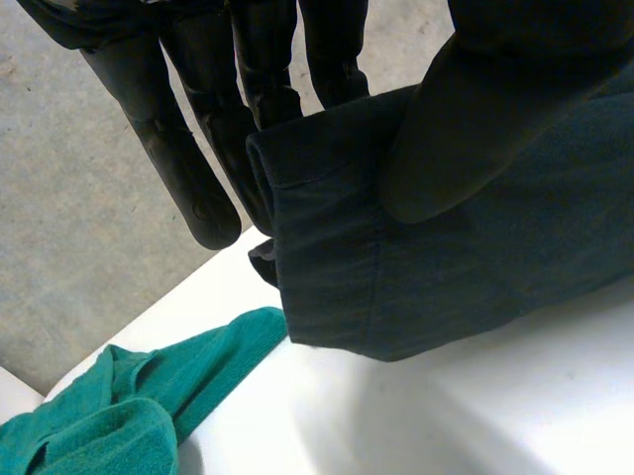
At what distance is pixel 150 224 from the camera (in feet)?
2.202

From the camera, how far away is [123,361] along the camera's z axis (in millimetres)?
500

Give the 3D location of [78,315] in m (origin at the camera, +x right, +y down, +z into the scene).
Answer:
(-0.408, 0.127, 0.658)

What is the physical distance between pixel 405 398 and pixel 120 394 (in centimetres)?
33.6

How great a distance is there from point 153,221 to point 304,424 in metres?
0.509

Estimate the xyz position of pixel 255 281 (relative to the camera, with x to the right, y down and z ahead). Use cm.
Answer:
(-8.5, 5.5, 52.5)

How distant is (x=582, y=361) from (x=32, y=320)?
74.8 centimetres

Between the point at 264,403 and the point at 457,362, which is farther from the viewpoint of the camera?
the point at 264,403

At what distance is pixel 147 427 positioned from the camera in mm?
289

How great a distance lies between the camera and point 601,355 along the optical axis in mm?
203

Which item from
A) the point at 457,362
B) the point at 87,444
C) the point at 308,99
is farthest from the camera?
the point at 308,99

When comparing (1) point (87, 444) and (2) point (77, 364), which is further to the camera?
(2) point (77, 364)

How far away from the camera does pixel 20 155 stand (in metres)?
0.579

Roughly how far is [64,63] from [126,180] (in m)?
0.188

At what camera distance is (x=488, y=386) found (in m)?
0.224

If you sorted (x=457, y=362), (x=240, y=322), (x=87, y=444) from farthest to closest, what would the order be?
(x=240, y=322), (x=87, y=444), (x=457, y=362)

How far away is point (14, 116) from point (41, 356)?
389 millimetres

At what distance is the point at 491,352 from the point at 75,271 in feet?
2.132

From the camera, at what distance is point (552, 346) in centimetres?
22.2

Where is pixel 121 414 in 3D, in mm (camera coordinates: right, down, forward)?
(-172, 152, 337)

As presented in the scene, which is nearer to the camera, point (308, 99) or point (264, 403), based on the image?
point (264, 403)

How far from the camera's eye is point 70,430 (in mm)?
332

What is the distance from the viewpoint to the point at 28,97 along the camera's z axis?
0.568 m
